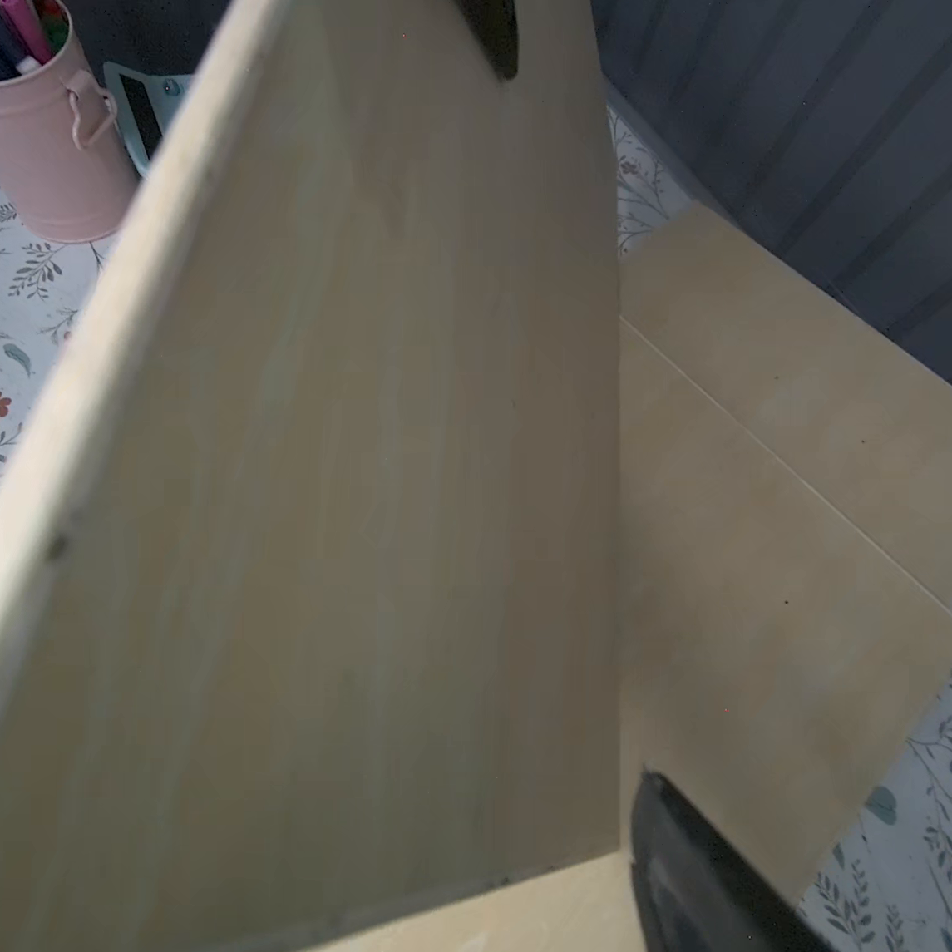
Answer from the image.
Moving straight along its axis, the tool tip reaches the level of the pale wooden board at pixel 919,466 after 11 inches.
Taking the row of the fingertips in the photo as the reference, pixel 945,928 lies below it.
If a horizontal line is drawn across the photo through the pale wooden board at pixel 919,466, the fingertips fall below it.
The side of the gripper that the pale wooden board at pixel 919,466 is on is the right.
